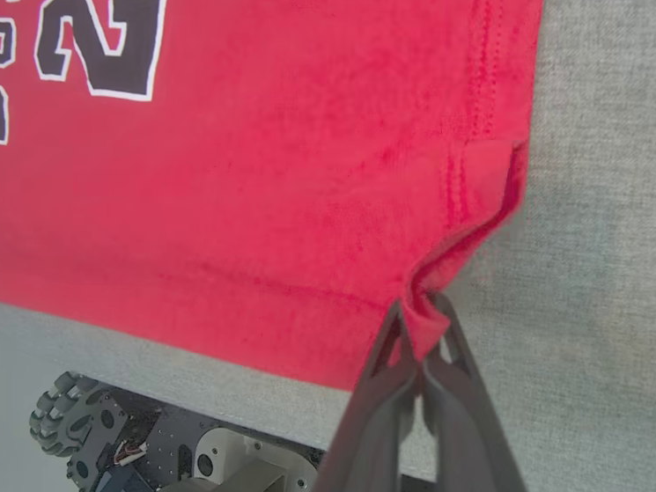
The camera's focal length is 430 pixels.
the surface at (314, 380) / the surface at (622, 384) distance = 102 mm
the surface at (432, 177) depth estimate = 129 mm
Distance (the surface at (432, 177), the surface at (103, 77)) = 142 mm
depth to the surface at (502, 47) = 120 mm
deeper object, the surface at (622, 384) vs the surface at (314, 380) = the surface at (314, 380)
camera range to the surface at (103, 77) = 192 mm
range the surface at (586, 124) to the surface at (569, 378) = 77 mm
